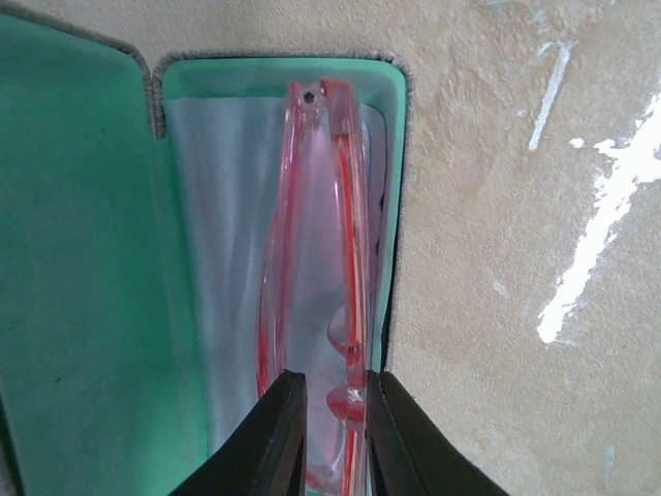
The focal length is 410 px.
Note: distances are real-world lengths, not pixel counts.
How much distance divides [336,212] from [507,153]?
49 mm

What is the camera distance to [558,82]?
10.2 cm

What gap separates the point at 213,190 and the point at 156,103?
0.029 meters

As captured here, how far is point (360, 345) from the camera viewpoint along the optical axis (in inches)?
4.97

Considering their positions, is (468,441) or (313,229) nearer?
(313,229)

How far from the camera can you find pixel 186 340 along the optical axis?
0.432 ft

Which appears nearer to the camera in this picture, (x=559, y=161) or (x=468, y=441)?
(x=559, y=161)

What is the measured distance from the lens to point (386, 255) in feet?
0.388

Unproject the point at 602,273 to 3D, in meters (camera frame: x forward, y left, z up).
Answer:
(0.115, -0.078, -0.007)

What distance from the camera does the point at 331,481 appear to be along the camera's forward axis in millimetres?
142

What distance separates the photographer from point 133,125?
105 millimetres

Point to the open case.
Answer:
(389,206)

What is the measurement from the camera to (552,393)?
130 millimetres

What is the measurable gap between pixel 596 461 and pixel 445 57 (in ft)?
0.457

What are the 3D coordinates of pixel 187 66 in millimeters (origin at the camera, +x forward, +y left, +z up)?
(110, 40, 50)

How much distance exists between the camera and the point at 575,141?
0.105 meters

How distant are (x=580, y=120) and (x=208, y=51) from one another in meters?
0.102
